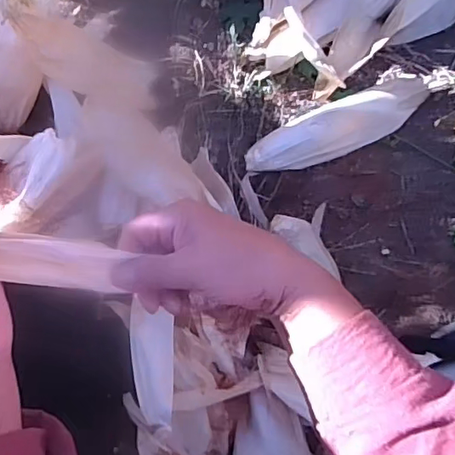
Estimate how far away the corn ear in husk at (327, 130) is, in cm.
67.5
